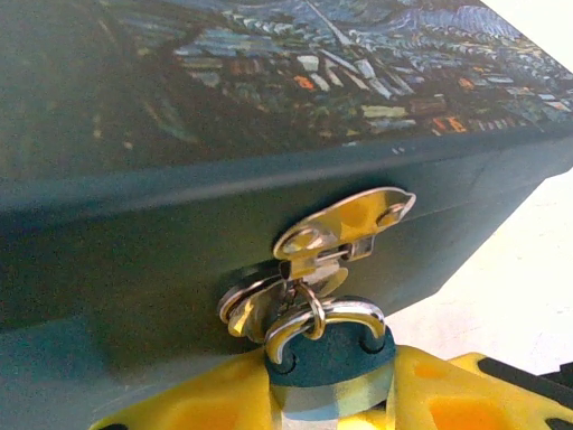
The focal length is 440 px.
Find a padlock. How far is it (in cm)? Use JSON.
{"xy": [334, 375], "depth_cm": 7.6}
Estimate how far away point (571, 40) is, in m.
0.421
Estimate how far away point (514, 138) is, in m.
0.074
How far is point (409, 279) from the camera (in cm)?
11.6
